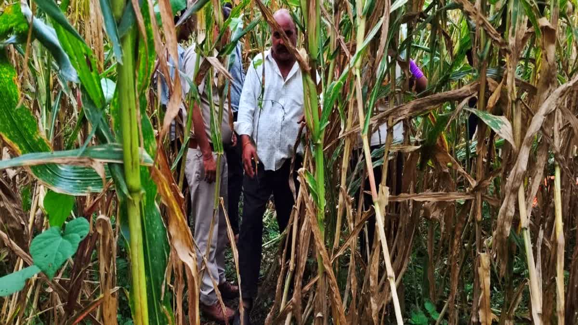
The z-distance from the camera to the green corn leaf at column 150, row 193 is 1.91m.
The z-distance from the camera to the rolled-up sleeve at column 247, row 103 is 4.08m.
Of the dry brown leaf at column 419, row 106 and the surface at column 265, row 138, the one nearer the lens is the dry brown leaf at column 419, row 106.
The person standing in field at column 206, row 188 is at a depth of 4.00m.
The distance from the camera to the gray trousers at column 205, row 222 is 4.04m.
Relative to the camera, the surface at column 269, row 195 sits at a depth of 4.16m.
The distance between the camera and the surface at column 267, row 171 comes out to 4.10m.
